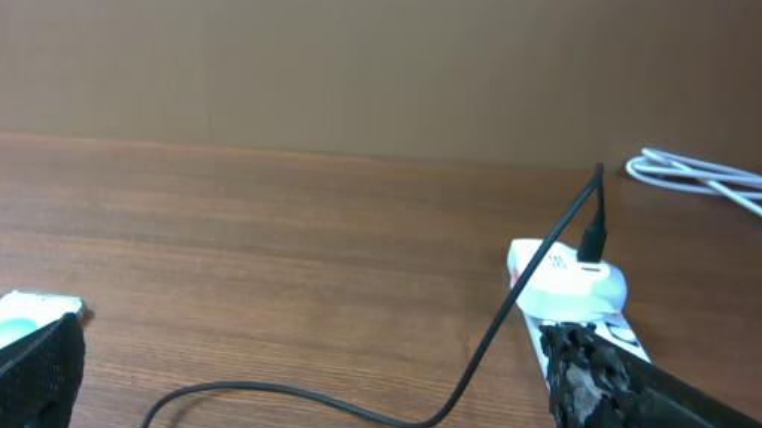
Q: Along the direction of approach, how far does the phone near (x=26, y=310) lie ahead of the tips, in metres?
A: The gripper's remaining advance to be level with the phone near (x=26, y=310) is 0.203 m.
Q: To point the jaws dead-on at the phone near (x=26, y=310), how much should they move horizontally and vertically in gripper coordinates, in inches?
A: The in-plane displacement from the gripper axis to the phone near (x=26, y=310) amounts to 8.5 in left and 6.8 in down.
